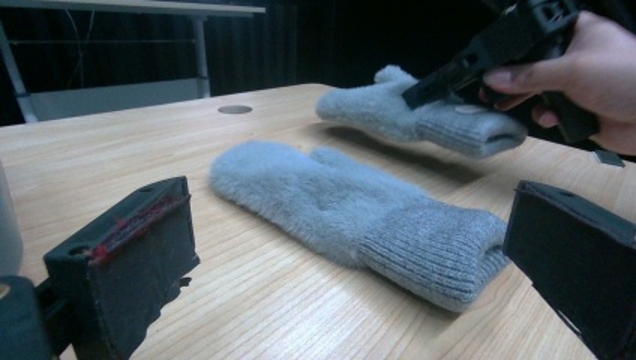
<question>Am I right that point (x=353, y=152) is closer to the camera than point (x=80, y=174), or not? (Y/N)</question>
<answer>N</answer>
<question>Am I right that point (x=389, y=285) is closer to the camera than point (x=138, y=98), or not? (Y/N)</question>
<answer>Y</answer>
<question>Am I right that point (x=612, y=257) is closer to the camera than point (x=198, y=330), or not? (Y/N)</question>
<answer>Y</answer>
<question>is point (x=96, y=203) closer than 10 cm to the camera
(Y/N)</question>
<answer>N</answer>
